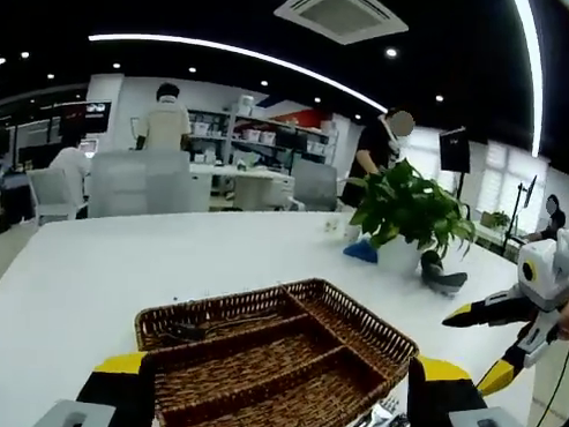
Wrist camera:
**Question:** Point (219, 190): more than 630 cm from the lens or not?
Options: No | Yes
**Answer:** No

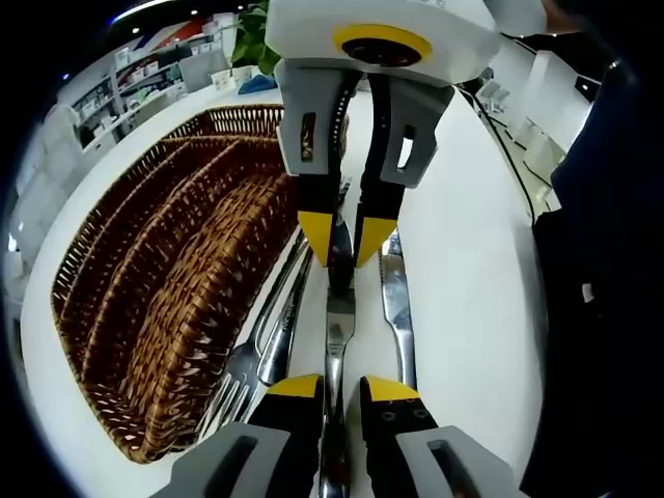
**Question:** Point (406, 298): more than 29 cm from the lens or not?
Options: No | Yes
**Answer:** No

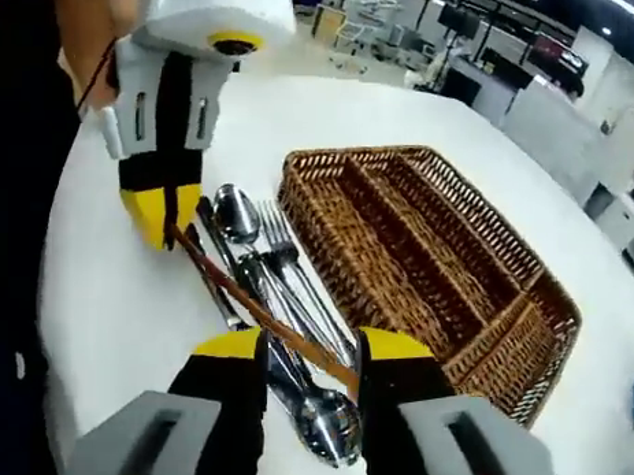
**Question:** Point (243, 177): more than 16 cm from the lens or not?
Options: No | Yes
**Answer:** Yes

